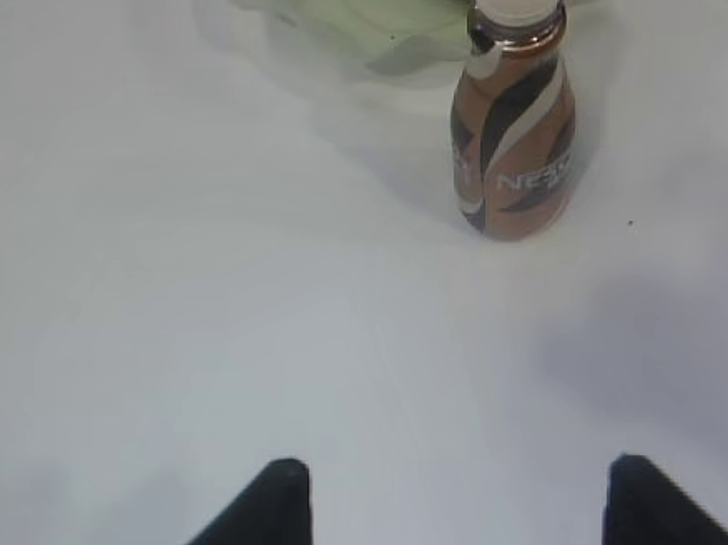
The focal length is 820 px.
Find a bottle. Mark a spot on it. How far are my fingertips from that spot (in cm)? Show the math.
Where the fingertips would meet: at (456, 515), depth: about 12.0 cm
Bottle: at (512, 110), depth: about 33.1 cm
Ahead = object depth - fingertip depth = 33.1 - 12.0 = 21.1 cm
Right of the fingertips: about 2.7 cm
Down from the fingertips: about -10.8 cm
Straight-line distance = sqrt(ahead^2 + right^2 + down^2) = sqrt(21.1^2 + 2.7^2 + (-10.8)^2) = 23.9 cm
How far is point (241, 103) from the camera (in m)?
0.470
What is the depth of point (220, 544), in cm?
9.2
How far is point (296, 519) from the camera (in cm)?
10.8
